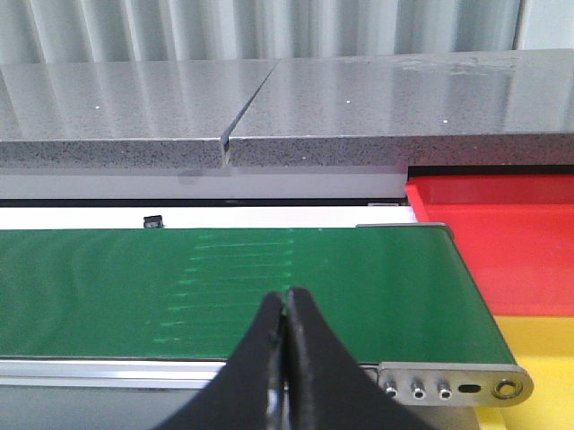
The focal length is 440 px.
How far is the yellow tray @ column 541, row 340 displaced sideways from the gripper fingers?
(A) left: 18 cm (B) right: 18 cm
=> (B)
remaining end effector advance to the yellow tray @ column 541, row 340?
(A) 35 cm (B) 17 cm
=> (B)
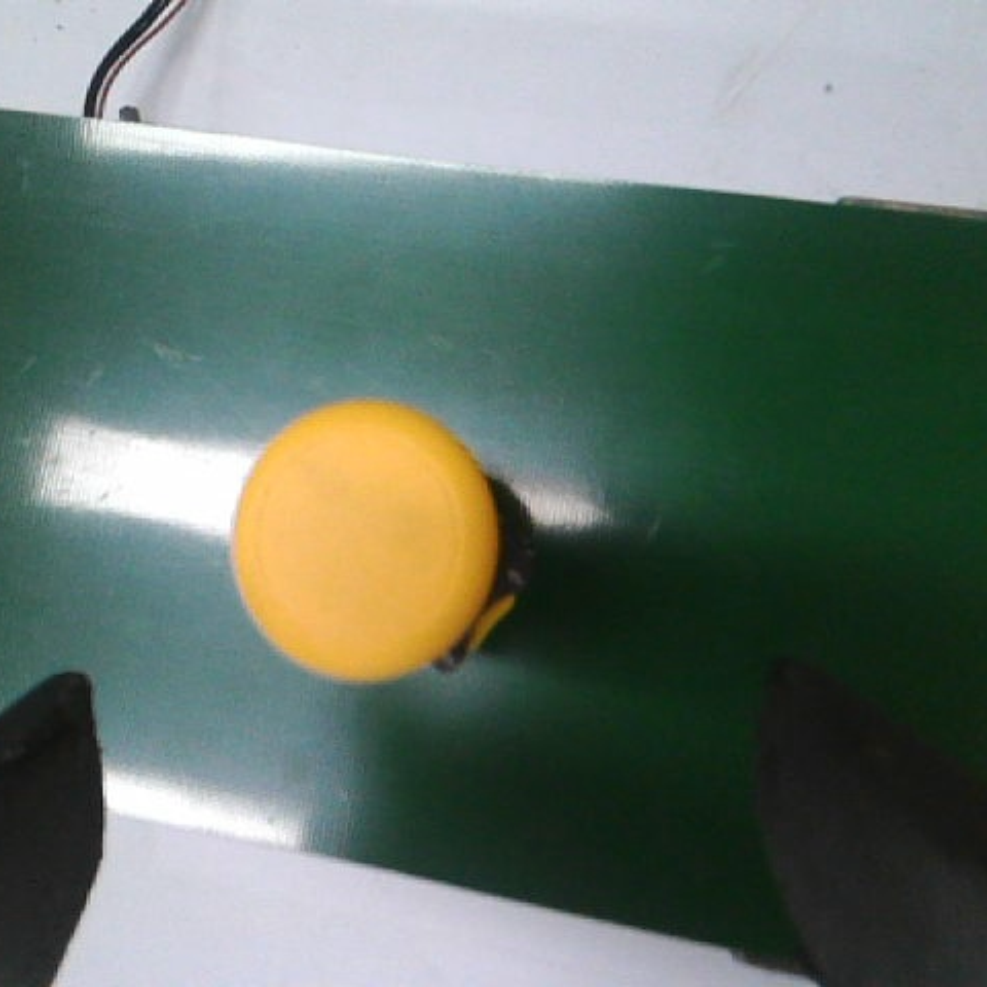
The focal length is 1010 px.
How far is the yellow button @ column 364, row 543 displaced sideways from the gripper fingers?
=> Left: 1 cm.
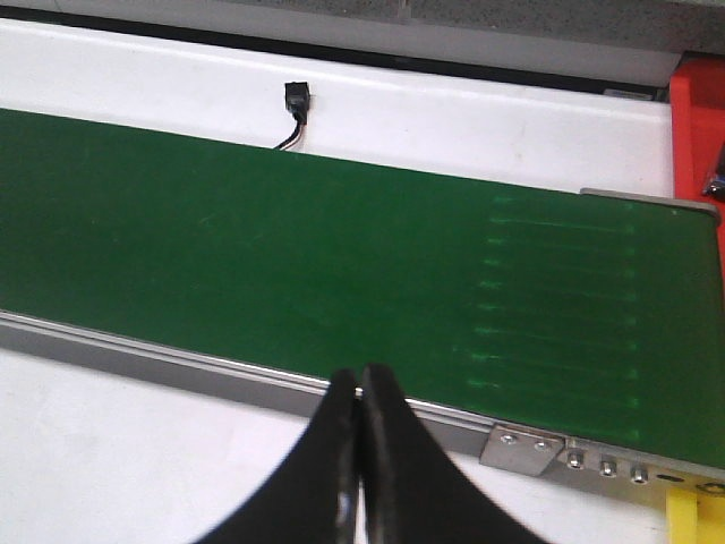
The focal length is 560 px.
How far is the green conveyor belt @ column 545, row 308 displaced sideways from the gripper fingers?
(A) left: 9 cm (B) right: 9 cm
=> (B)
